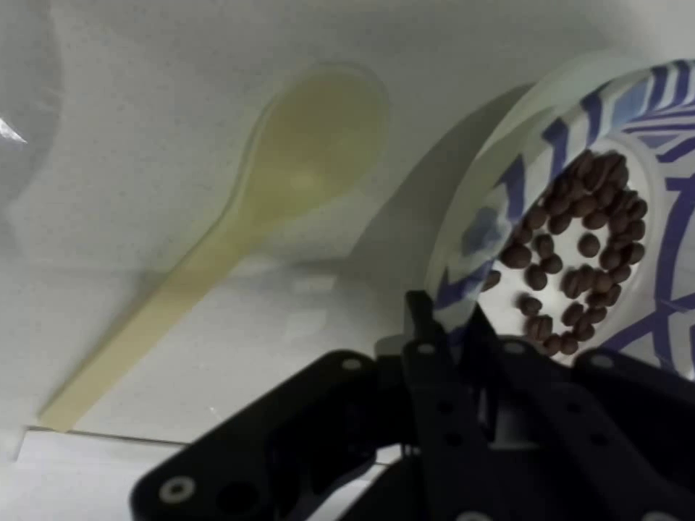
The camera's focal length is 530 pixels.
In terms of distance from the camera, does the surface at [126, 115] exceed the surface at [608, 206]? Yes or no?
no
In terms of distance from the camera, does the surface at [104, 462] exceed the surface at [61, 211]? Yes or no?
yes
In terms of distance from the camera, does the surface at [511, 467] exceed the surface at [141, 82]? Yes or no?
no
